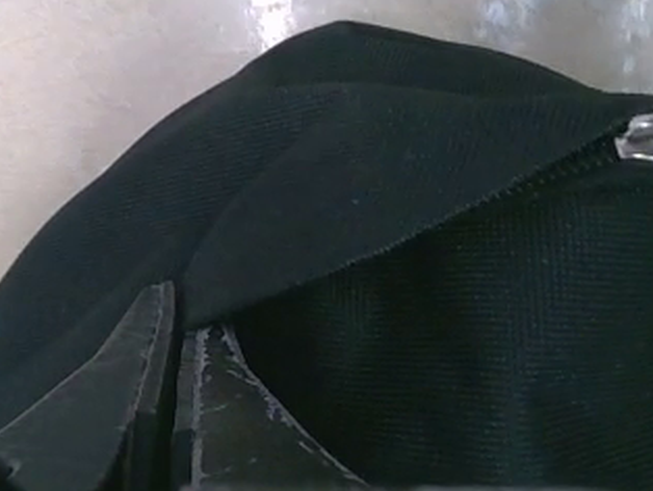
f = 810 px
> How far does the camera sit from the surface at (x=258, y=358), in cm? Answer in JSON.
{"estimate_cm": 14.7}
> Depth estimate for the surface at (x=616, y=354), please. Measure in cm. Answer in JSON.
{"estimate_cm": 16.0}
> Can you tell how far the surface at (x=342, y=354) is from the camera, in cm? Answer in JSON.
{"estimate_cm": 15.1}
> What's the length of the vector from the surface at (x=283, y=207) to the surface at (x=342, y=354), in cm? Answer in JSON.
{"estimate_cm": 2.9}
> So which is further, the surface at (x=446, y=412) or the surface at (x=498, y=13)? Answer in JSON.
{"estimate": "surface at (x=498, y=13)"}
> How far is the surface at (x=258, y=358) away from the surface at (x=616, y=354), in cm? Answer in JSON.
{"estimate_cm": 6.7}
